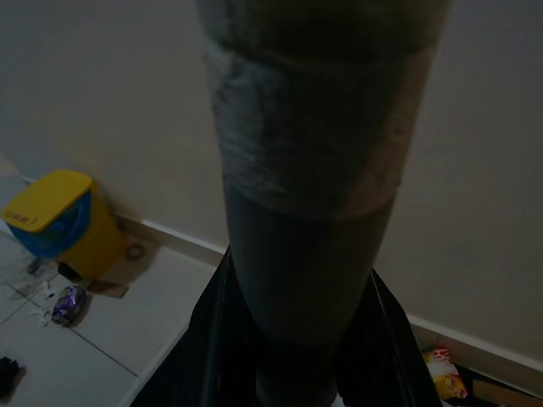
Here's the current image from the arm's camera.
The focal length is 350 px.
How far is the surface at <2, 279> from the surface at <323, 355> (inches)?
52.8 inches
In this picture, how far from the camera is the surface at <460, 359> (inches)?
28.0 inches
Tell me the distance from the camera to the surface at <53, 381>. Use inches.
32.3 inches
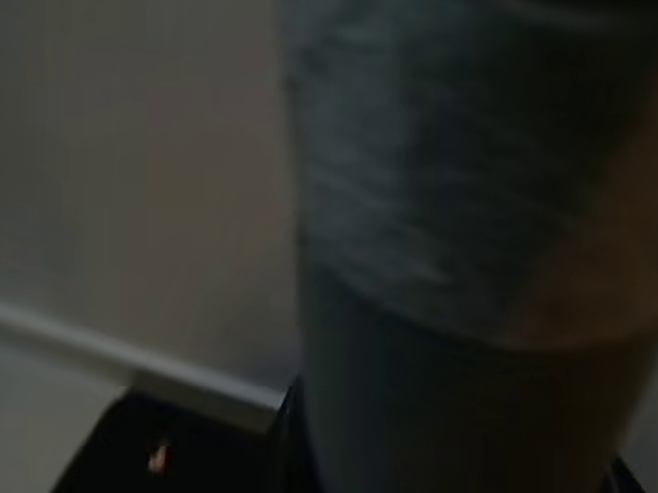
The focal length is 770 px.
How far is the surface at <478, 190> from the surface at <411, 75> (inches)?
0.7 inches
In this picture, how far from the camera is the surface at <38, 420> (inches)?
35.1 inches
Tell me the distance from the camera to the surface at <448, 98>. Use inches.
2.9 inches
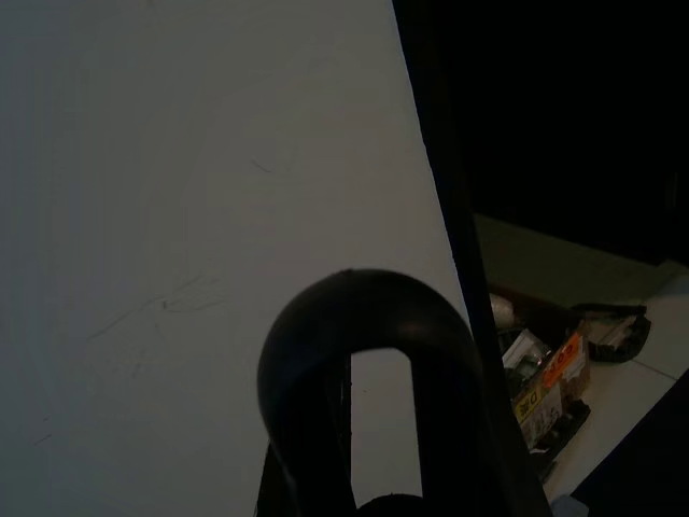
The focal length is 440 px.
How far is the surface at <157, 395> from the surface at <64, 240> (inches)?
5.4 inches
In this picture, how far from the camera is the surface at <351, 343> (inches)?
2.3 inches
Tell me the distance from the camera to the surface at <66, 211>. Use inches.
11.0 inches
